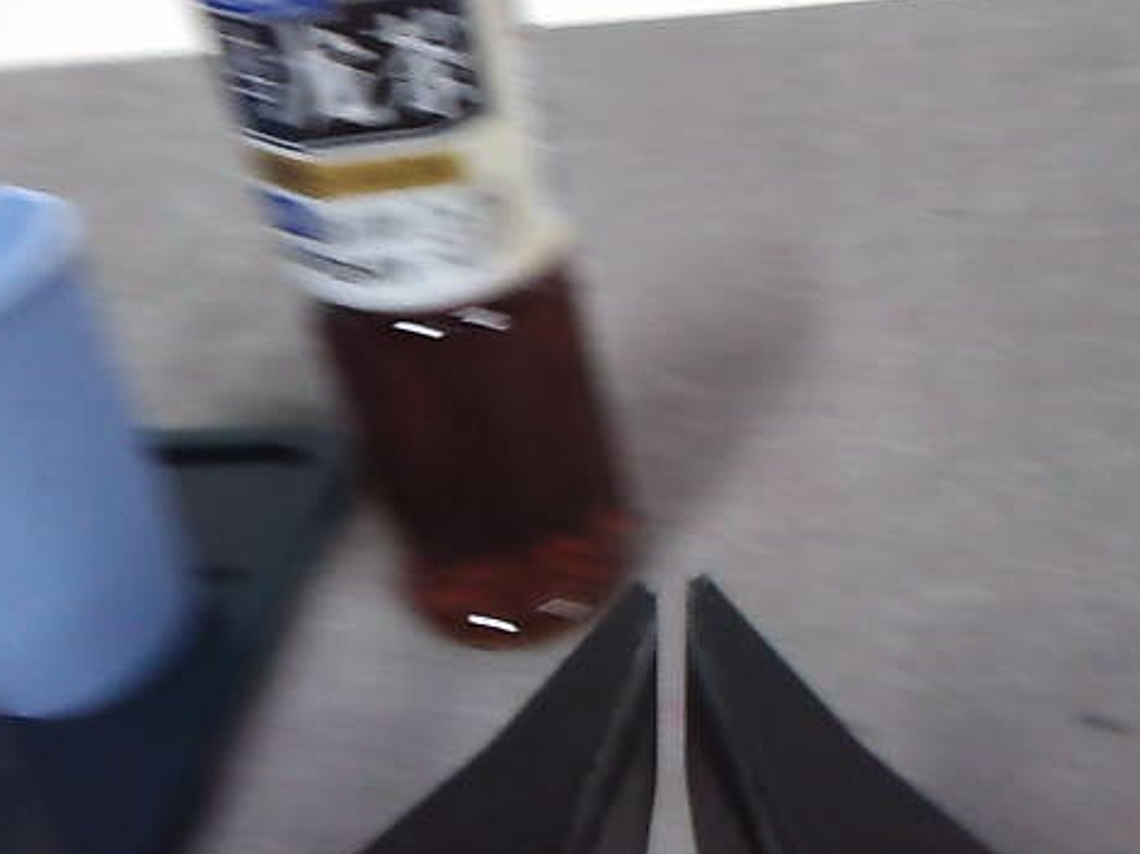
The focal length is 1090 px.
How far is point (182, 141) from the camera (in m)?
0.579
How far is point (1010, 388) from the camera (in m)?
0.338
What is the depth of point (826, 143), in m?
0.500
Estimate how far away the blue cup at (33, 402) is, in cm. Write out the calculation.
Real size ≈ 12.5 cm
Edge pixels: (33, 192), (33, 714)
Size in pixels = 714 − 192 = 522 px
Distance = focal length × real size ÷ size in pixels = 1090 × 12.5 ÷ 522 = 26.1 cm
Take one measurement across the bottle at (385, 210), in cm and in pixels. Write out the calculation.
Real size ≈ 5.3 cm
Edge pixels: (279, 237), (533, 174)
Size in pixels = √((533 − 279)² + (237 − 174)²) = 262 px
